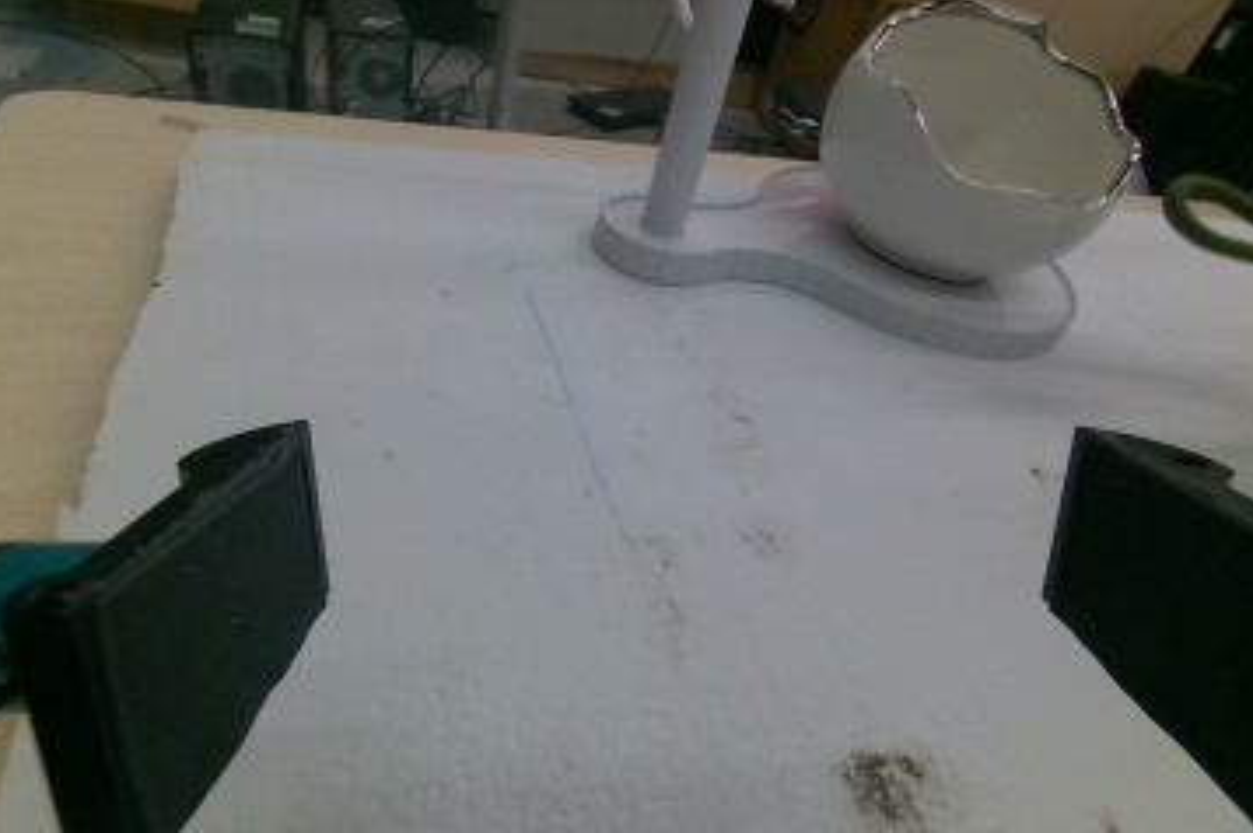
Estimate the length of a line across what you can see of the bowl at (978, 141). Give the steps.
Real size ≈ 12.4 cm
Opposite edges: (862, 49), (1071, 245)
Apparent size = sqrt((1071 - 862)^2 + (245 - 49)^2) = 287 px
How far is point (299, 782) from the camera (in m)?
0.15
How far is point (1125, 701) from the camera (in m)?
0.21
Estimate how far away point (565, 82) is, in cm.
244.8
